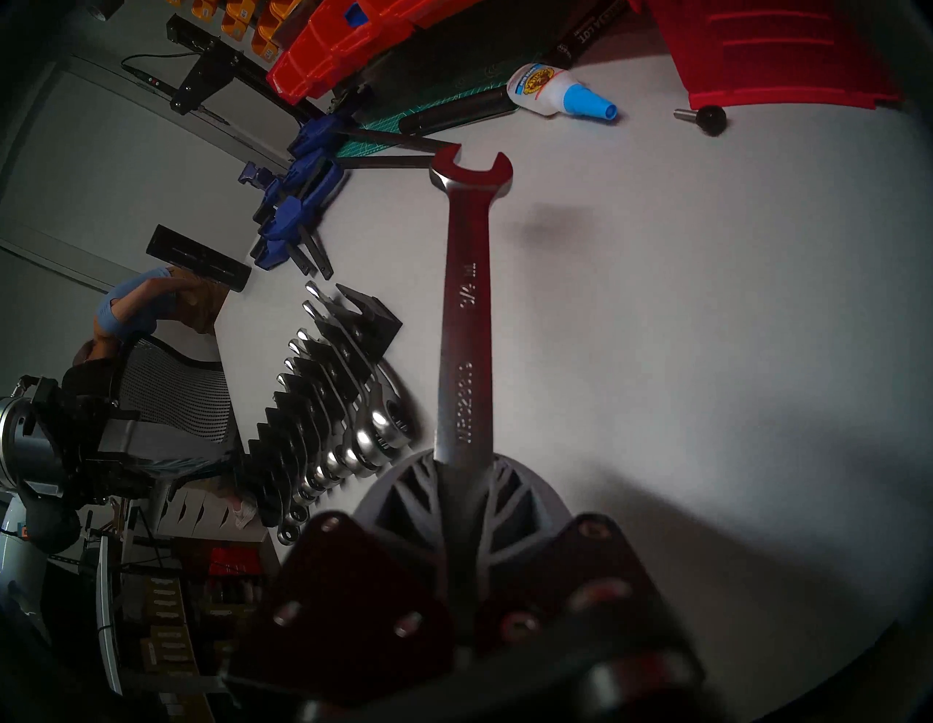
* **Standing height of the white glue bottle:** 0.021 m
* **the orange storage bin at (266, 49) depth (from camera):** 0.529 m
